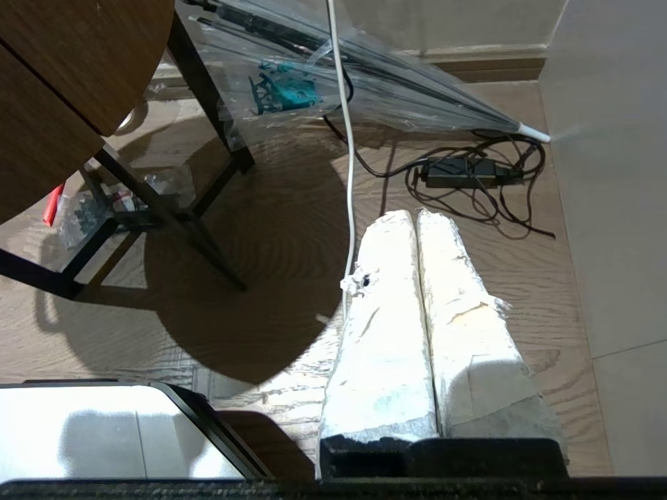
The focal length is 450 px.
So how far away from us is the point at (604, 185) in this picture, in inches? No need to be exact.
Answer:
22 in
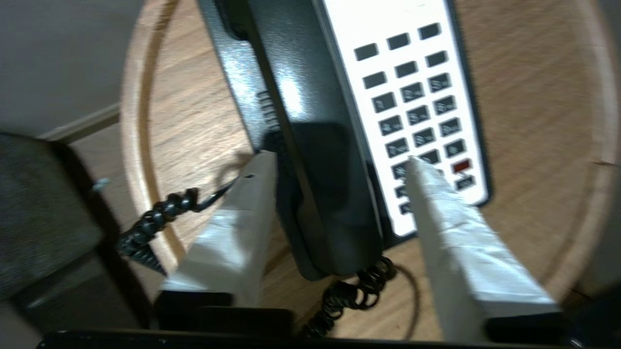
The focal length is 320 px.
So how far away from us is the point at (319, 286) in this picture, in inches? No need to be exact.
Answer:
10 in
